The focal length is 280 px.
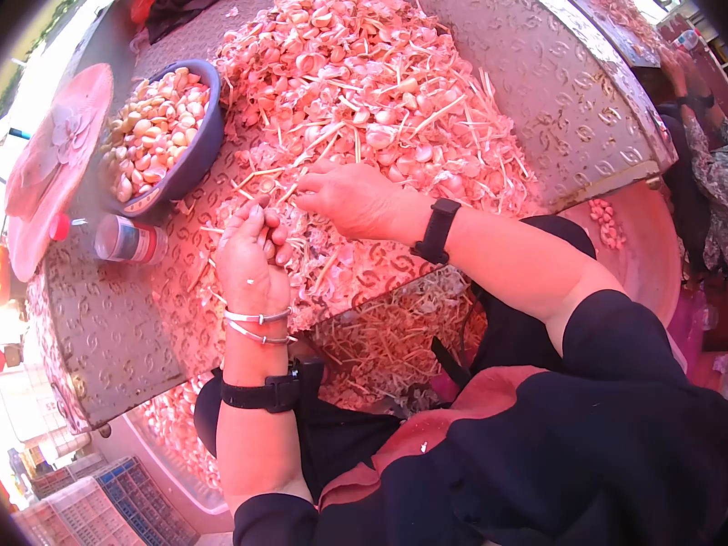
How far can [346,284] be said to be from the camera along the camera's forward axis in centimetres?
36.5

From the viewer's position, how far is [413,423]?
0.966ft

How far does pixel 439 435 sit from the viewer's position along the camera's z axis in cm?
26.2

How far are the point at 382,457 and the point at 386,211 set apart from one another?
27.6 centimetres

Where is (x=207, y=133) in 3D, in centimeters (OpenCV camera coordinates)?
(-21.7, -19.6, 31.2)

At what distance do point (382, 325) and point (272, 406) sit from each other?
449 mm

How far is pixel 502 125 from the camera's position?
1.106 ft

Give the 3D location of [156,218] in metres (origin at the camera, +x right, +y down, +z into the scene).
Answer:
(-0.371, -0.102, 0.395)

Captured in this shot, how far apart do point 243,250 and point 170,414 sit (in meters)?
0.544

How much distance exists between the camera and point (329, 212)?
0.283 metres

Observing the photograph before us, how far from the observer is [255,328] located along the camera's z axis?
22.3cm

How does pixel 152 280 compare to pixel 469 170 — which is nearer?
pixel 469 170

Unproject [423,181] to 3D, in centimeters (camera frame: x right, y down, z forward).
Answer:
(7.8, -12.1, 35.3)

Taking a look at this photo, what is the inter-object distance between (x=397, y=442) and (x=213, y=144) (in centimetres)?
50.1

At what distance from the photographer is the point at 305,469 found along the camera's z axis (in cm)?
27.7

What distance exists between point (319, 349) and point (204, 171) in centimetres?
50.6

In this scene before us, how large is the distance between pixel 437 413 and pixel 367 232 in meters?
0.210

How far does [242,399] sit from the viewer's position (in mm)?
215

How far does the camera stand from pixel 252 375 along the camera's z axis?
0.724 ft
